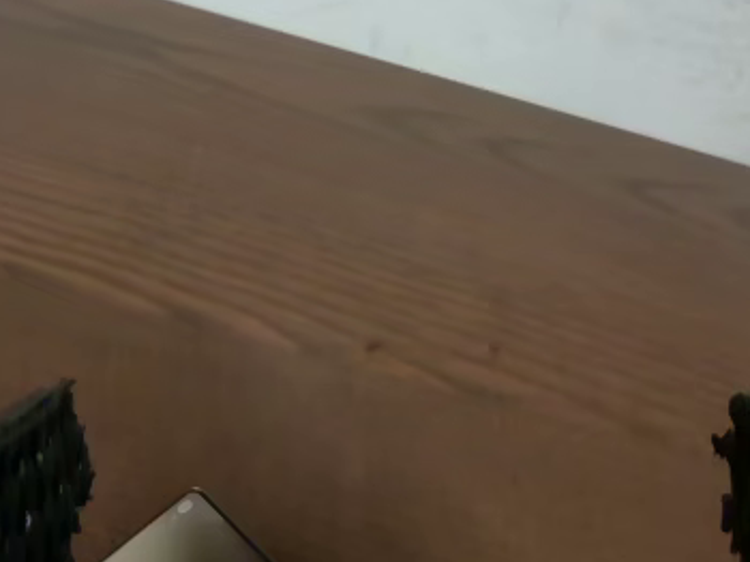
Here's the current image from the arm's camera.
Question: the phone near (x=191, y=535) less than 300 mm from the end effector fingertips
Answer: Yes.

